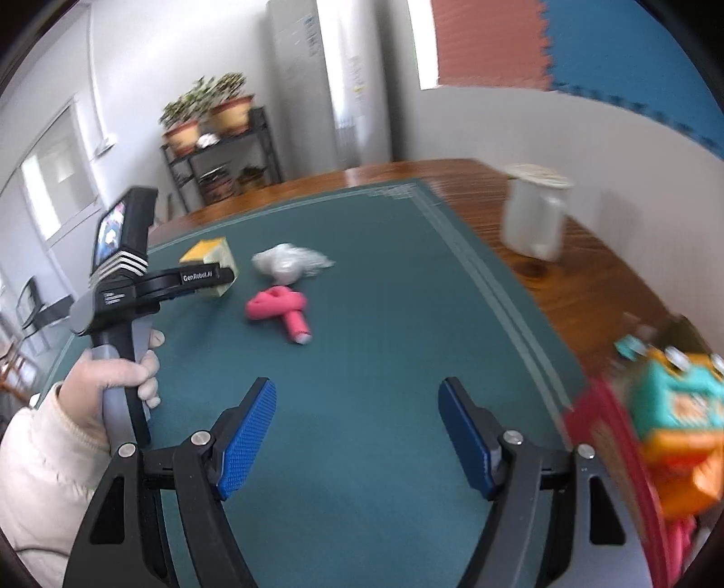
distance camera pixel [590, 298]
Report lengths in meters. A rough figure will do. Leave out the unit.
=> 0.23
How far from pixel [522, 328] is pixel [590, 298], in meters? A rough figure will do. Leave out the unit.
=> 0.12
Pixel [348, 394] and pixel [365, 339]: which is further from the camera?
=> pixel [365, 339]
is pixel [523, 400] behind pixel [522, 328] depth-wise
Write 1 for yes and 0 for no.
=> 0
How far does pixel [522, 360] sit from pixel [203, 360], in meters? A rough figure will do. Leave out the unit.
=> 0.30
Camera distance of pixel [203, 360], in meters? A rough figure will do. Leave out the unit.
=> 0.25
